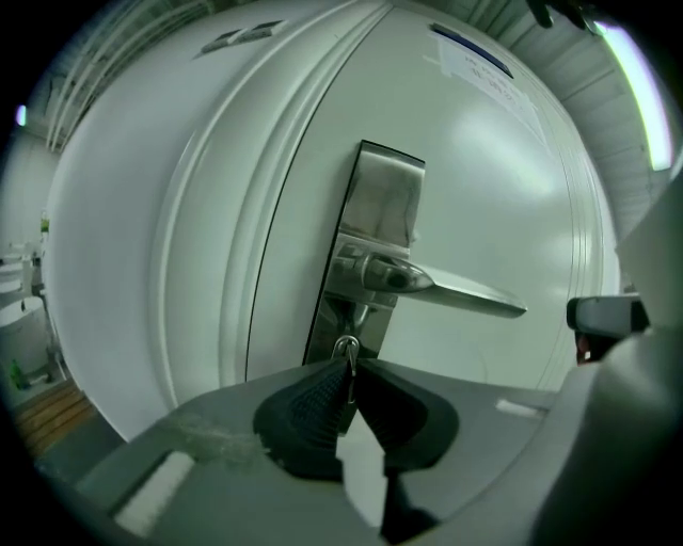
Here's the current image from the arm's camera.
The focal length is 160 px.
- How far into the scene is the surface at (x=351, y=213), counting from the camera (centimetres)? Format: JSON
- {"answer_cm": 13.5}
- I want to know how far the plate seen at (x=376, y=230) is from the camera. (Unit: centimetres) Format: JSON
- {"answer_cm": 13.5}
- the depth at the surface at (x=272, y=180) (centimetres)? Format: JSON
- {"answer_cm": 12.7}
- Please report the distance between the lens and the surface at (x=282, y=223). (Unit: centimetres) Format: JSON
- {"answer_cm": 13.1}
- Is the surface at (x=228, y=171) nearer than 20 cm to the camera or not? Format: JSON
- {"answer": true}
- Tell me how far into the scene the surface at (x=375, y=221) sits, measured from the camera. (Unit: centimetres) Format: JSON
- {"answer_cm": 13.5}
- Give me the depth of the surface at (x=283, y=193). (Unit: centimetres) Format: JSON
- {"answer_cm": 13.0}
